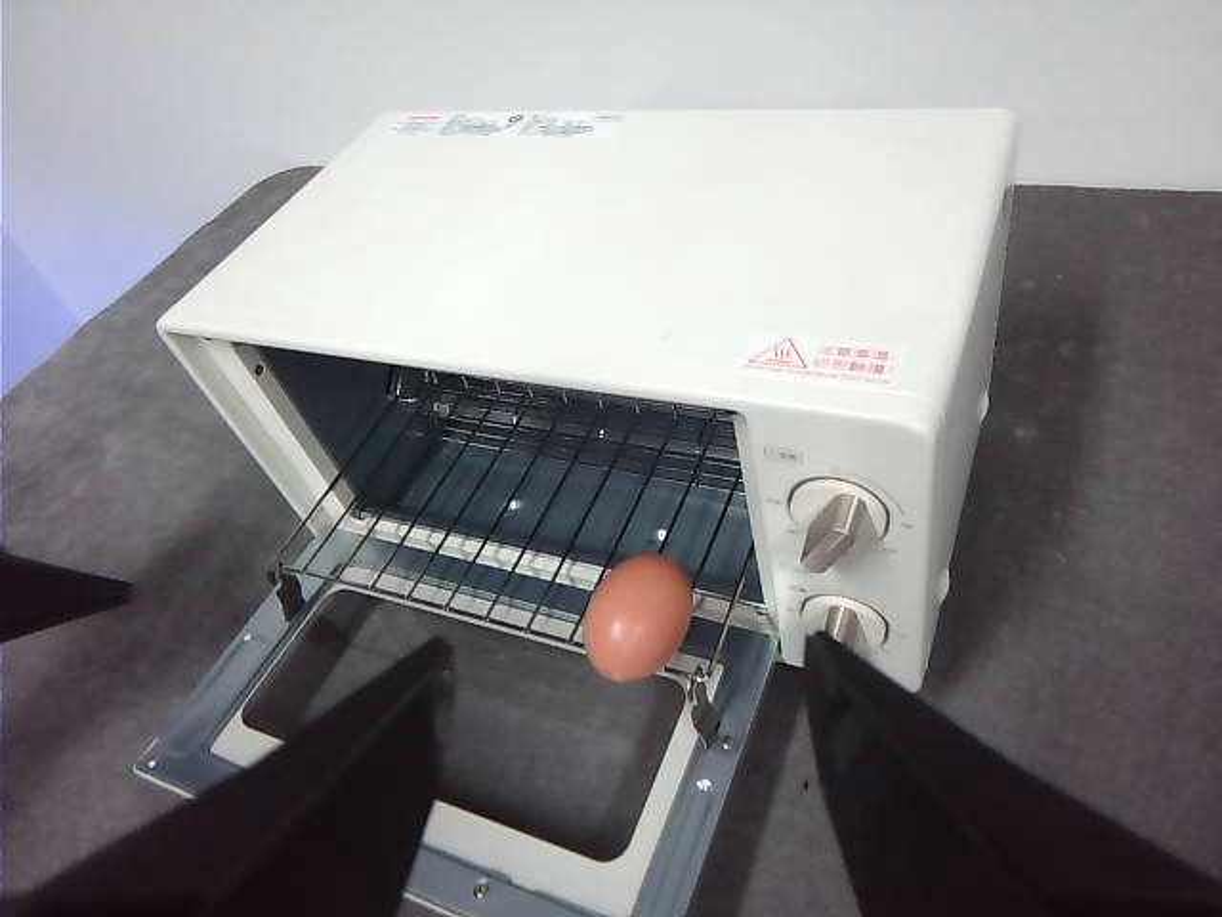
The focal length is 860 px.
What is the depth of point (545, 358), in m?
0.331
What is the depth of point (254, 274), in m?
0.423
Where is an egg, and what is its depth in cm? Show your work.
Location: (638, 612)
Edge pixels: (592, 662), (682, 572)
Apparent span = √((682 - 592)² + (662 - 572)²) = 127 px
Physical span ≈ 5.7 cm
Depth = focal length × physical span / apparent span = 860 × 5.7 / 127 = 38.6 cm
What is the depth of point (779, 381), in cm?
29.5
